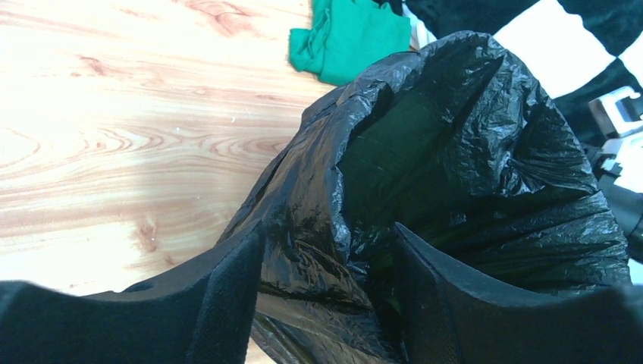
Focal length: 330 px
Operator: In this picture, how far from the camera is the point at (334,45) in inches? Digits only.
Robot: 18.3
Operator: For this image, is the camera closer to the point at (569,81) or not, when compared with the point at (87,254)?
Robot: Nope.
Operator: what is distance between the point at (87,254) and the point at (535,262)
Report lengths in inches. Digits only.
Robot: 14.8
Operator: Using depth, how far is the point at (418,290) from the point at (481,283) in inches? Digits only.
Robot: 1.0
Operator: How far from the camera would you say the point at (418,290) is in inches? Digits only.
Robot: 4.0
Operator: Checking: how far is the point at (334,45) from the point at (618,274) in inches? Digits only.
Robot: 15.9
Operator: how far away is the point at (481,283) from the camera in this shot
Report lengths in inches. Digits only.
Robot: 3.1
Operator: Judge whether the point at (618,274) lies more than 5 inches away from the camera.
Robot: Yep.
